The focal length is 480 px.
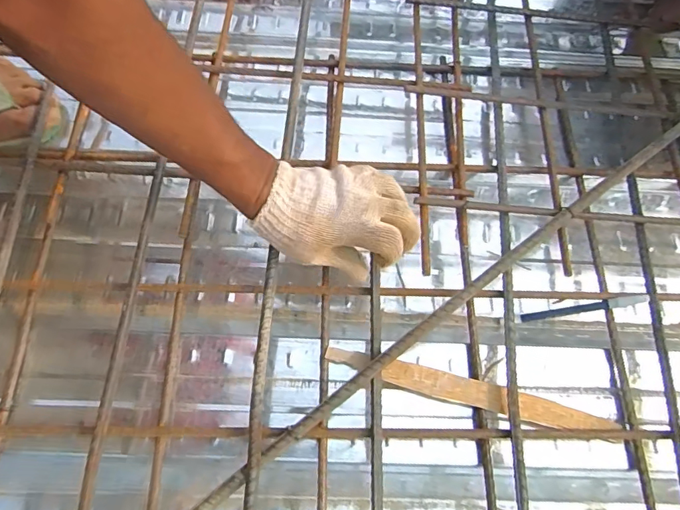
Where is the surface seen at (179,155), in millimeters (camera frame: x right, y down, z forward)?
(-131, -81, 387)

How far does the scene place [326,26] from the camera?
2.375 ft

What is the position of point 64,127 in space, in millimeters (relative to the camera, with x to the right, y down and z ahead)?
(-337, -155, 580)

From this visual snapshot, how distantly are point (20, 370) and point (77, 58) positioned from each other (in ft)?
1.050

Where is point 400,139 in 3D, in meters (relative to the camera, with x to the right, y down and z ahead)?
(0.080, -0.153, 0.626)

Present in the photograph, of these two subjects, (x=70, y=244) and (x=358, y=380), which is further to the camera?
(x=70, y=244)

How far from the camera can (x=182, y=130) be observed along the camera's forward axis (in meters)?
0.370

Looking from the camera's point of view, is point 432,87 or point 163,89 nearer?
point 163,89

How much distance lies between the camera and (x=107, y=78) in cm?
32.7

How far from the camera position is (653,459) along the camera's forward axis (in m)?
0.466

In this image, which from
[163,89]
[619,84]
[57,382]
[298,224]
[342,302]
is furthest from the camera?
[619,84]

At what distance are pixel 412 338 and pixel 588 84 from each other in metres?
0.511

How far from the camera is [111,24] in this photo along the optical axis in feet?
1.006

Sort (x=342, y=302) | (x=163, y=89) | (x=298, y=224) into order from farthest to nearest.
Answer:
(x=342, y=302) > (x=298, y=224) > (x=163, y=89)

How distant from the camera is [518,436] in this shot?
437 millimetres

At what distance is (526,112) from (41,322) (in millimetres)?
633

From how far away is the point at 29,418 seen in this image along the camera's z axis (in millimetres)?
445

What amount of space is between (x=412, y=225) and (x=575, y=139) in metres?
0.306

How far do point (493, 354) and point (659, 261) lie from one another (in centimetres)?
27.7

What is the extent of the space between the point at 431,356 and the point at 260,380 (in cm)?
17.5

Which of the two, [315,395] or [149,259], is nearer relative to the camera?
[315,395]

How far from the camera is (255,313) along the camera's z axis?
550mm

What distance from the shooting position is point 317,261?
0.448 metres
